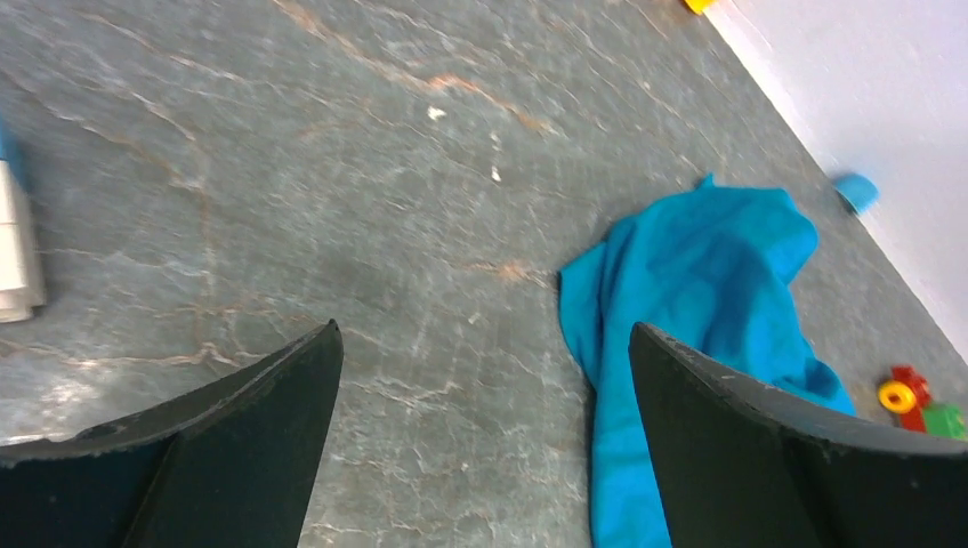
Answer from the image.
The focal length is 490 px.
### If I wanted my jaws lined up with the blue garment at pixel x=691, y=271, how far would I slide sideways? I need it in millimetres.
right: 117 mm

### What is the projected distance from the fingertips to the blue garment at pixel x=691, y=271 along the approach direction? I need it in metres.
0.101 m

